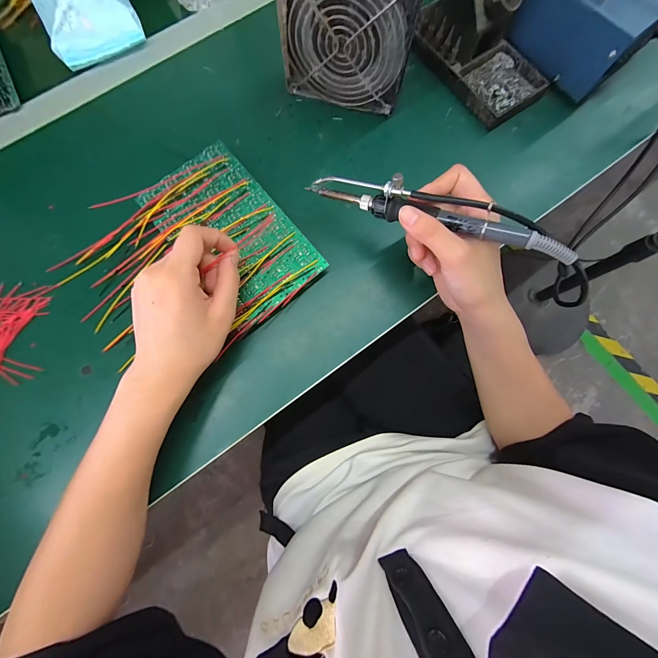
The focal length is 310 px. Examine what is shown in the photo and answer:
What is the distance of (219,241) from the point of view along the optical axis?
9.34 inches

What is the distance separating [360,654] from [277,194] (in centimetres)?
35.6

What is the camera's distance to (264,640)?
22.4 centimetres

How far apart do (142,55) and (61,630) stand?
1.698 feet

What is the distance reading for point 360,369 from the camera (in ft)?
1.388

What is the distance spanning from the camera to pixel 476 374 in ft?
1.083

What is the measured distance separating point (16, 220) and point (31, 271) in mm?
62

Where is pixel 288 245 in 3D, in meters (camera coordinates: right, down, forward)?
(-0.039, -0.080, 0.286)

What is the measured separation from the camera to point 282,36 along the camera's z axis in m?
0.272

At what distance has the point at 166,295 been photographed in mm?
202

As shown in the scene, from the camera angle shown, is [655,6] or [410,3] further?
[655,6]

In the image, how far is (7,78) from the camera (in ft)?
1.067

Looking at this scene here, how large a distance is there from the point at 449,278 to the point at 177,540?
106.3cm

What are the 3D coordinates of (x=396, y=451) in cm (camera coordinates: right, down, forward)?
(7.9, 14.1, 36.6)

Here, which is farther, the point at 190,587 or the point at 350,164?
the point at 190,587

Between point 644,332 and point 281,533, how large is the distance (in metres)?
1.352

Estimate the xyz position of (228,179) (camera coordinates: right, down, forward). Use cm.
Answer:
(-10.0, -14.9, 29.6)

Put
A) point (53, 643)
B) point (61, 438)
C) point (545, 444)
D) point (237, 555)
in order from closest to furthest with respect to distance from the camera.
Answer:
point (53, 643) → point (61, 438) → point (545, 444) → point (237, 555)

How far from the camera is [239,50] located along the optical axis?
0.337 meters

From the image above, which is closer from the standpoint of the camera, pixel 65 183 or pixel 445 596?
pixel 445 596

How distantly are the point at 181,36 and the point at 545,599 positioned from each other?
0.583 m

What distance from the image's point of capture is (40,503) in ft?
0.854

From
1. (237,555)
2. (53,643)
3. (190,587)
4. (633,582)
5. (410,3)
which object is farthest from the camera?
(237,555)
